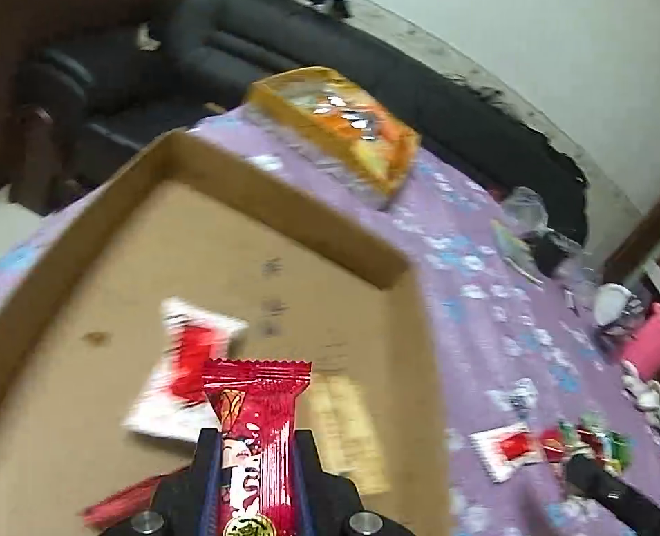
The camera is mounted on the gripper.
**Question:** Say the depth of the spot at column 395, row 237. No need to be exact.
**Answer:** 42 centimeters.

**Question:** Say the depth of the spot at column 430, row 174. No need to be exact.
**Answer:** 66 centimeters.

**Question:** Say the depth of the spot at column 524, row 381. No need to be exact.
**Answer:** 36 centimeters.

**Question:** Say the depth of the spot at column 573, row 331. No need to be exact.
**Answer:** 55 centimeters.

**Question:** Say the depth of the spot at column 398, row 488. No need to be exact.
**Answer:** 20 centimeters.

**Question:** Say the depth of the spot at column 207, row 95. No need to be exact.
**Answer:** 137 centimeters.

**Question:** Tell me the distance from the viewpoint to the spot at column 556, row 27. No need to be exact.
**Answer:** 138 centimeters.

